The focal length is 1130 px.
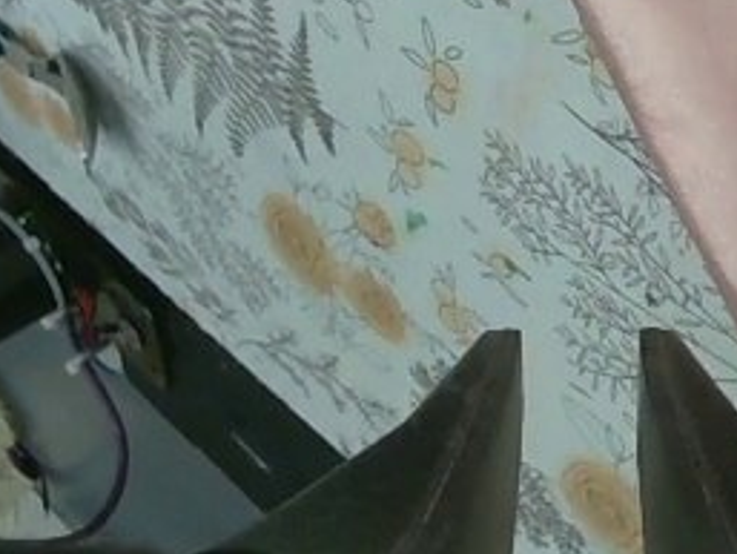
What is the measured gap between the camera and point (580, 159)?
0.882 feet

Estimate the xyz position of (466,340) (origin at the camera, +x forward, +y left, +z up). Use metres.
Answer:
(0.359, -0.031, -0.020)

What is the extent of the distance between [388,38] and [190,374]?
1.055 feet

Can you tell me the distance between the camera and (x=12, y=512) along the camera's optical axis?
1.12 metres

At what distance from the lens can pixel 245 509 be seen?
651 millimetres

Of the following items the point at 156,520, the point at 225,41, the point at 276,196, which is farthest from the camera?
the point at 156,520

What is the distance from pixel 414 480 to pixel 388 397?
33.3 centimetres

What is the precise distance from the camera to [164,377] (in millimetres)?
616

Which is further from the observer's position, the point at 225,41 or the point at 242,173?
the point at 242,173

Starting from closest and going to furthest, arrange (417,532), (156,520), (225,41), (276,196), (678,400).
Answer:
1. (417,532)
2. (678,400)
3. (225,41)
4. (276,196)
5. (156,520)

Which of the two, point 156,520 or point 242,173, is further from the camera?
point 156,520

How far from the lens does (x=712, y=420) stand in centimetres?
10.3

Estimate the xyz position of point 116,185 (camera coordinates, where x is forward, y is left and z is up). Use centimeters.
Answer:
(52.7, 10.9, 4.1)

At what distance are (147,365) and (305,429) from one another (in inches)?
5.60

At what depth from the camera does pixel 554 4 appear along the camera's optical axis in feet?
0.81

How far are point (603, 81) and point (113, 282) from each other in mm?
389

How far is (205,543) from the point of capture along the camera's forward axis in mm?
758

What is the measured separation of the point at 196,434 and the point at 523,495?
289 mm

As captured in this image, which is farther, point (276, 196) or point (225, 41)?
point (276, 196)

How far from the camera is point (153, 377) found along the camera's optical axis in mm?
626

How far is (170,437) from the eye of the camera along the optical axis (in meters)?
0.68

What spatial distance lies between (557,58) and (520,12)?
14 mm

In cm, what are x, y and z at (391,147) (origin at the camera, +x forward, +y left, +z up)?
(33.2, -0.7, 3.8)
